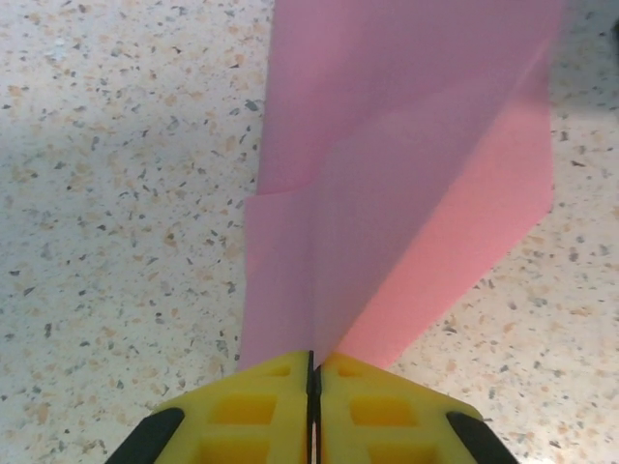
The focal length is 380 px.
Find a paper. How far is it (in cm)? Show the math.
Location: (404, 176)
Opposite edges: (259, 178), (550, 189)
Apparent span = sqrt((550 - 259)^2 + (189 - 178)^2) = 291 px
Physical span ≈ 9.5 cm
Depth = focal length * physical span / apparent span = 380 * 9.5 / 291 = 12.4 cm
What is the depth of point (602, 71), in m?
0.127
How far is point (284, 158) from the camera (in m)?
0.126
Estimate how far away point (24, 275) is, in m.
0.120
